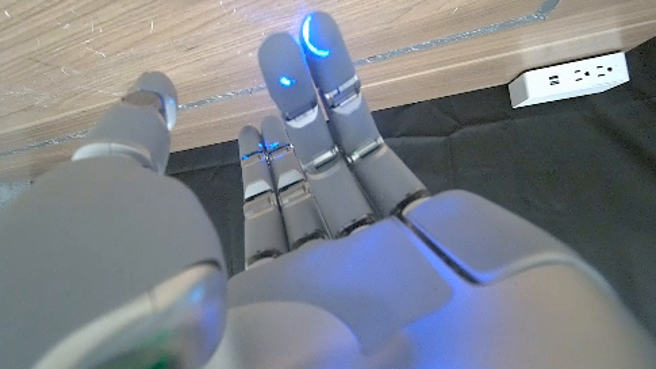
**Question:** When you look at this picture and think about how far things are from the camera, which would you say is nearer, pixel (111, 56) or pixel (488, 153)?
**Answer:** pixel (111, 56)

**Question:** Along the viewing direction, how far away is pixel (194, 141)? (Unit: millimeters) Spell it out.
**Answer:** six hundred forty-five millimetres

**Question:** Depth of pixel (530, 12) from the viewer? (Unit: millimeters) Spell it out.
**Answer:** three hundred thirty-four millimetres

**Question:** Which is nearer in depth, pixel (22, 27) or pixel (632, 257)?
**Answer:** pixel (22, 27)

